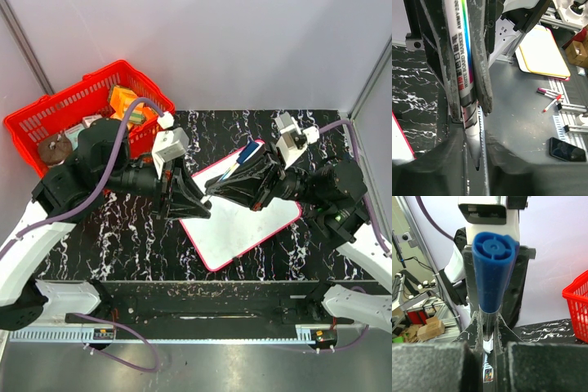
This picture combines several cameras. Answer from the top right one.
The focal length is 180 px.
Are the gripper fingertips closer than 10 cm to the white whiteboard marker at pixel (459, 67)?
(A) No
(B) Yes
Answer:
B
